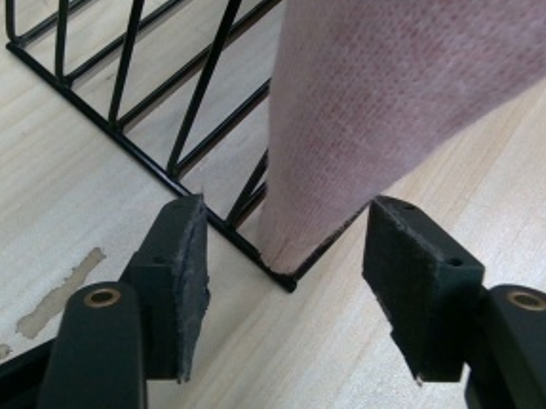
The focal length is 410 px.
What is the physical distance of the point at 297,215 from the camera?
0.107m

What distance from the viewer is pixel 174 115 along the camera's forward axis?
18.0 centimetres

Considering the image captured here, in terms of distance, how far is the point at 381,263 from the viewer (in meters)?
0.098

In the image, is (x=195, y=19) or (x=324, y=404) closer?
(x=324, y=404)

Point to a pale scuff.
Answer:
[61, 292]

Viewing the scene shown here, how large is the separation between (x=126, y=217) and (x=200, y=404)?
75 mm

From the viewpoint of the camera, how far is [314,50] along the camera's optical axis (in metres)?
0.077

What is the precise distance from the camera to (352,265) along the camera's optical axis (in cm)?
16.9

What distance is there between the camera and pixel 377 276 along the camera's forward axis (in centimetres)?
10.0

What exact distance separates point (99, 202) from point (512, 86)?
14.4 centimetres

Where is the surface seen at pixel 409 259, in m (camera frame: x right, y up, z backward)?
(0.027, -0.011, -0.084)

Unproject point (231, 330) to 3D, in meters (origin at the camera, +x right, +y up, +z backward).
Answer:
(-0.016, -0.047, -0.153)

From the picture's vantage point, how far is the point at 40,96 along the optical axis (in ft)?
0.568

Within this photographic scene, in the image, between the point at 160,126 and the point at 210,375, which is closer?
the point at 210,375

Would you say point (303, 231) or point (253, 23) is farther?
point (253, 23)

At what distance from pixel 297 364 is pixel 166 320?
3.65 inches

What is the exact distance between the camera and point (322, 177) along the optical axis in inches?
3.64

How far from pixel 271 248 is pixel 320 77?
6.6cm
